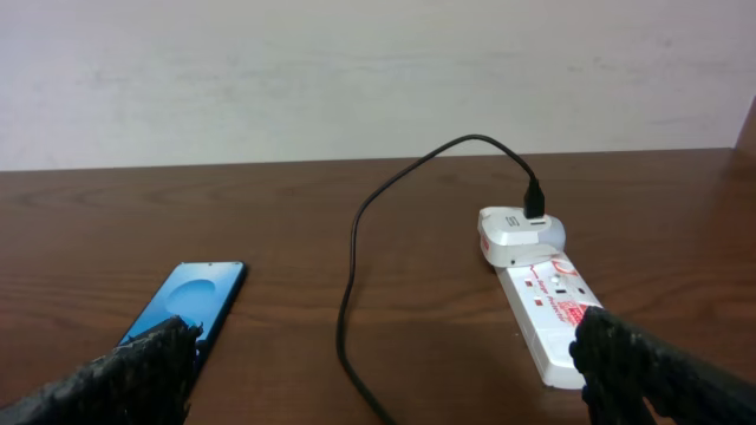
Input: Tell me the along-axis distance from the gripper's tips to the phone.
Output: 21.2 centimeters
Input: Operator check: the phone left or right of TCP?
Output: left
